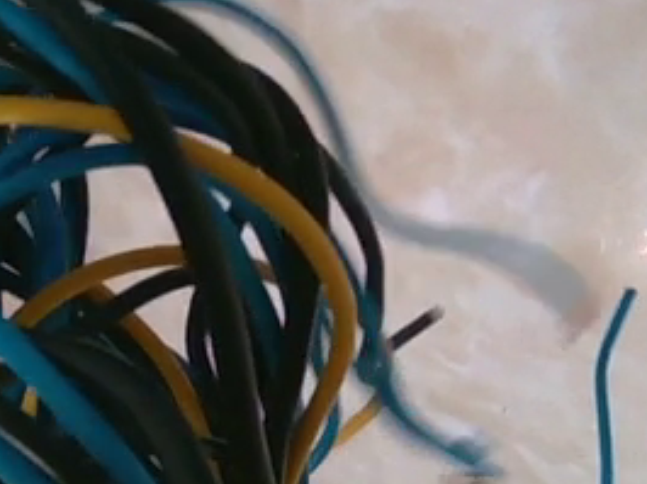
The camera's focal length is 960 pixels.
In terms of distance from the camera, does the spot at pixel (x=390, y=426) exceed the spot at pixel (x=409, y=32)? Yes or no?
Yes.
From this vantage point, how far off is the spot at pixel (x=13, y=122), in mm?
77 mm.
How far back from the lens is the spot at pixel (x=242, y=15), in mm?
266 mm.
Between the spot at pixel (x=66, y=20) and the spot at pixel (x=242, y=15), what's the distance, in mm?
199 mm.
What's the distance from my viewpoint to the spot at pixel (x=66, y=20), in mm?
72 mm.
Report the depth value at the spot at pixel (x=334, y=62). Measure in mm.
249 mm.
